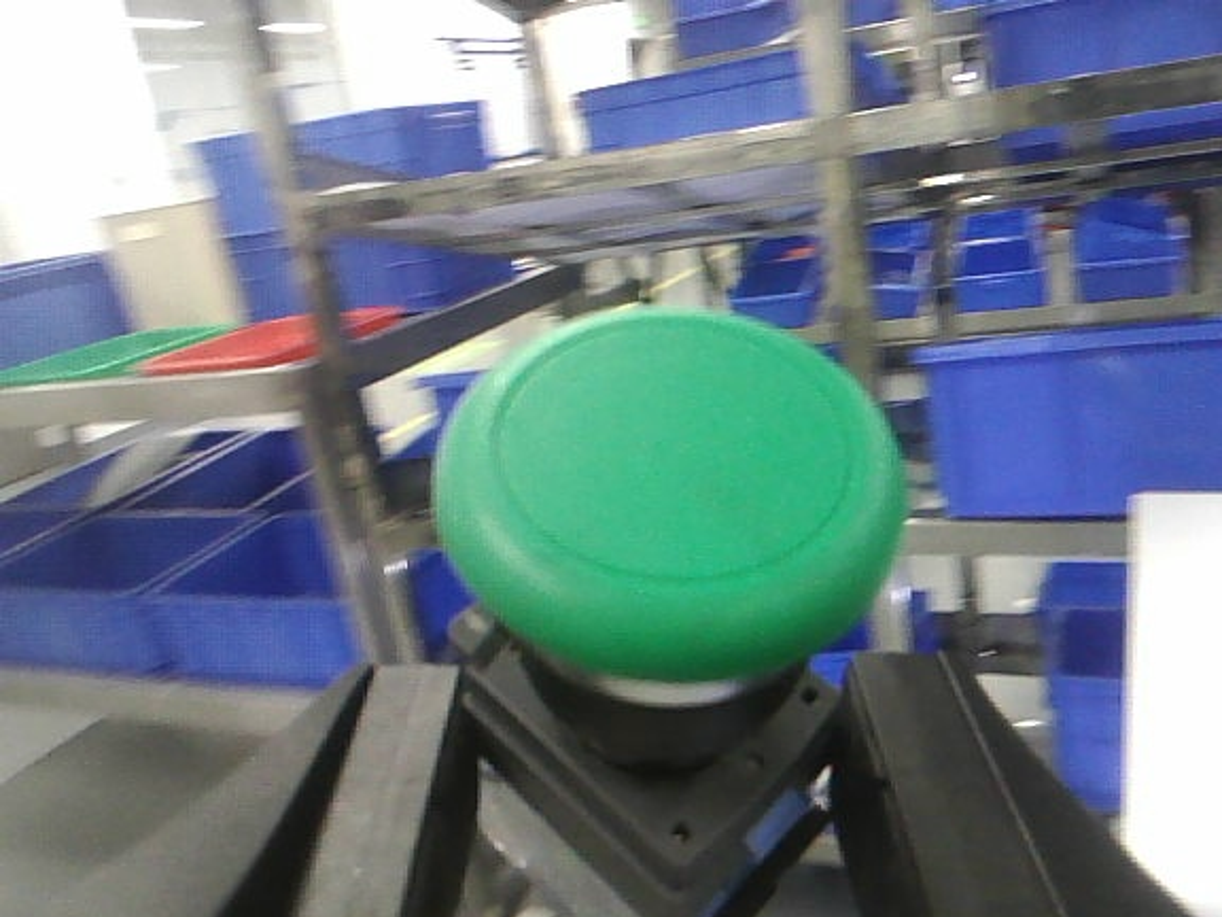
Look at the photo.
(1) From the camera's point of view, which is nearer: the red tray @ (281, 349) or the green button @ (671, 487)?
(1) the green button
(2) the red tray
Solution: (1) the green button
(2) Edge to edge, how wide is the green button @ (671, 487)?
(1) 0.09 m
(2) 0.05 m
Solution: (2) 0.05 m
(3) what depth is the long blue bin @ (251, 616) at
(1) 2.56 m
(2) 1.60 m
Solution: (2) 1.60 m
